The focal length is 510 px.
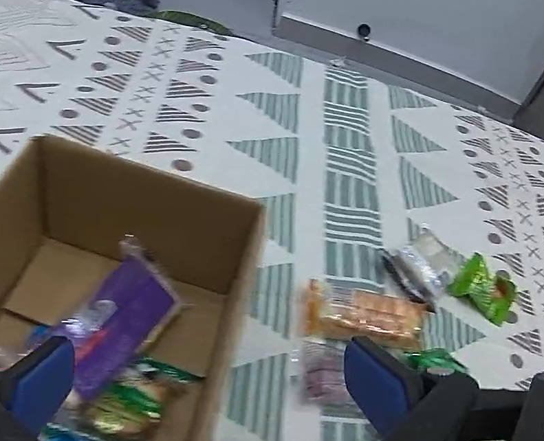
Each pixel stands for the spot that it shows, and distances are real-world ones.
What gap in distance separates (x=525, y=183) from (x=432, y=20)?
3.694ft

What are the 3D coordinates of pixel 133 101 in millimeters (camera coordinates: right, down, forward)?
(-140, -123, 501)

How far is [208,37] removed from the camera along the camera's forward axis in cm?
60.2

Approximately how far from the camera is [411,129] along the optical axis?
59.5cm

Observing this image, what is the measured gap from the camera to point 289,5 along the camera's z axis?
5.129 feet

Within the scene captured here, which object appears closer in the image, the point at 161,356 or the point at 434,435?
the point at 434,435

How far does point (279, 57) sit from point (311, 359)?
0.405 metres

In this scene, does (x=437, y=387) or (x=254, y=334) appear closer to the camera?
(x=437, y=387)

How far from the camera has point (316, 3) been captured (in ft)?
5.071

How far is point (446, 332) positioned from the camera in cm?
41.7

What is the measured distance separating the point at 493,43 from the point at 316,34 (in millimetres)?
610

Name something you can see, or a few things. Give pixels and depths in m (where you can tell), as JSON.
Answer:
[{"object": "cardboard box", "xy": [245, 258]}, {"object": "purple packet", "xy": [120, 325], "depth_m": 0.275}]

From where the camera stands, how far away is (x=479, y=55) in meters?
1.583

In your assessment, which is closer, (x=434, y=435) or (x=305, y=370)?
(x=434, y=435)

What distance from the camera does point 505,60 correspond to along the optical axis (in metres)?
1.580

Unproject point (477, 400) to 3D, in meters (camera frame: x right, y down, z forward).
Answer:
(0.042, 0.036, 0.093)

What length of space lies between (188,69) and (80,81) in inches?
4.79

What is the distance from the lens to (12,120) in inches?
17.23
